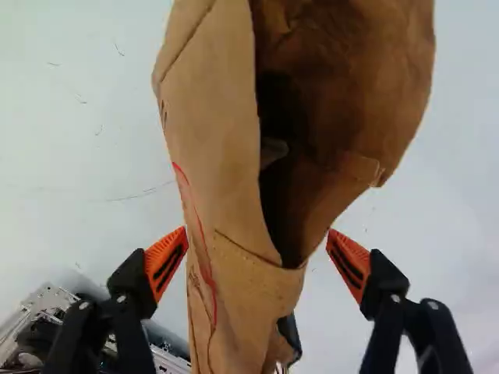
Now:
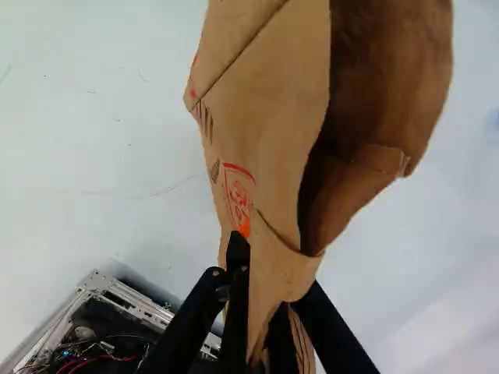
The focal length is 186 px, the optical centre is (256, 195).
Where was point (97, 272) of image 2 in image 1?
[49, 287]
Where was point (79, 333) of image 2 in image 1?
[23, 359]
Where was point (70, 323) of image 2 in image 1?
[16, 344]
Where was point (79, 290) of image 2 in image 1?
[24, 309]
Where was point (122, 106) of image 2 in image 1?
[91, 85]
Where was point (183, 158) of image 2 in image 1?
[165, 158]
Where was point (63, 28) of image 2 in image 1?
out of view
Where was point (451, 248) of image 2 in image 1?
[459, 282]
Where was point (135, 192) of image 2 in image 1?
[102, 193]
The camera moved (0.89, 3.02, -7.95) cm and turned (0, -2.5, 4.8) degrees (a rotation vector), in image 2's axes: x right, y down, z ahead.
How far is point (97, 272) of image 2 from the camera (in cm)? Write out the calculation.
In image 1: (49, 287)
Lens distortion: too large to triangulate
Estimated depth ≈ 47.0 cm
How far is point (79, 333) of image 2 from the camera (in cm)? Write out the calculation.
In image 1: (23, 359)
Lens distortion: too large to triangulate
Estimated depth ≈ 42.6 cm
